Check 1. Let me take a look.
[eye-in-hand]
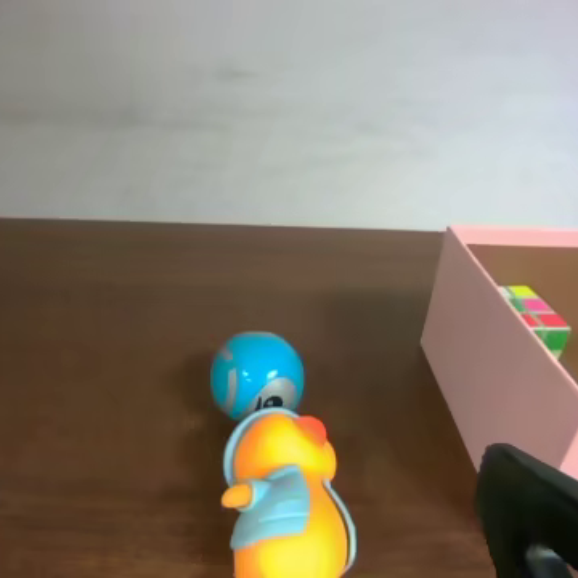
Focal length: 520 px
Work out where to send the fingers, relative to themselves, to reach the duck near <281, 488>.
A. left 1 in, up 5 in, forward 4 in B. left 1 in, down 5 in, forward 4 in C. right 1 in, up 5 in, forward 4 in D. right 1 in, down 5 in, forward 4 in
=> D
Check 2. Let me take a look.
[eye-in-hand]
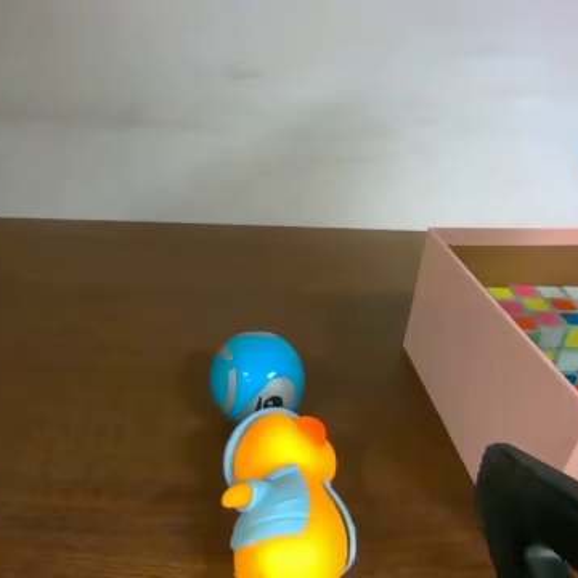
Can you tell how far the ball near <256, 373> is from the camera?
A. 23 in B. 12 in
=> B
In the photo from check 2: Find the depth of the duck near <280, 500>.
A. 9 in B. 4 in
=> A
